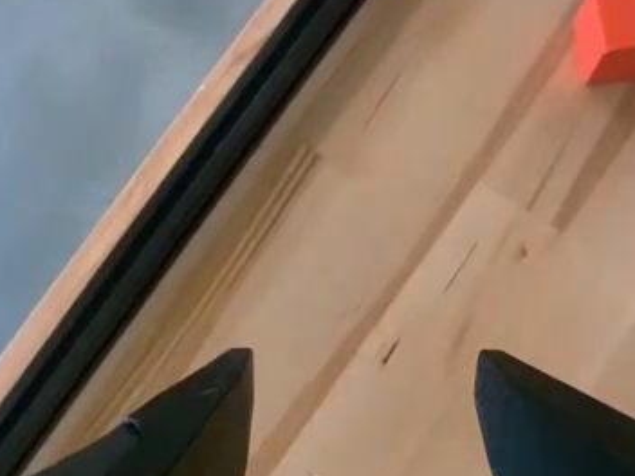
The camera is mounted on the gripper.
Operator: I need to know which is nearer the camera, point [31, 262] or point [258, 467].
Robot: point [258, 467]
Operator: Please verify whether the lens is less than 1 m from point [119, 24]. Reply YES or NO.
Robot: NO
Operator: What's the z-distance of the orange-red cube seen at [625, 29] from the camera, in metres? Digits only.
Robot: 0.245
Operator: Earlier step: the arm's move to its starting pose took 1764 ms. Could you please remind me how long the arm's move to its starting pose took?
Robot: The move to the starting pose took 1764 ms.
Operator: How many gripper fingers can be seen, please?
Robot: Two gripper fingers can be seen.
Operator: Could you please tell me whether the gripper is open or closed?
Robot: It is open.
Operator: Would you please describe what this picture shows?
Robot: A wrist camera looks down at a light wooden surface with a dark strip along one side, a bright orange-red block at the top right corner, and two dark gripper fingers at the bottom edge.
